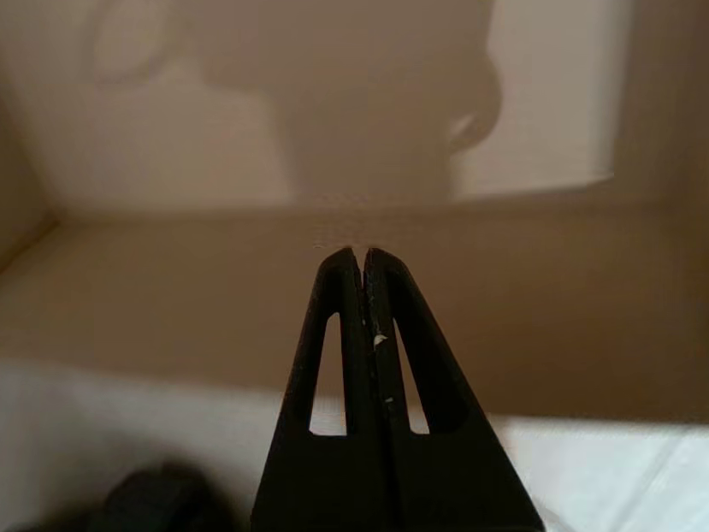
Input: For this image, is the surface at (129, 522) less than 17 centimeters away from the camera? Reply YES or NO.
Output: NO
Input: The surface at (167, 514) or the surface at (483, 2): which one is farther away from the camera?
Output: surface at (167, 514)
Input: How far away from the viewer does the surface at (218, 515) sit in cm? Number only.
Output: 48.5
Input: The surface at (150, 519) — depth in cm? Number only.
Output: 41.8
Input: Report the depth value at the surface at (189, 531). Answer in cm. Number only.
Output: 44.1
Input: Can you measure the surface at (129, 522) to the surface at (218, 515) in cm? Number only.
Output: 9.1
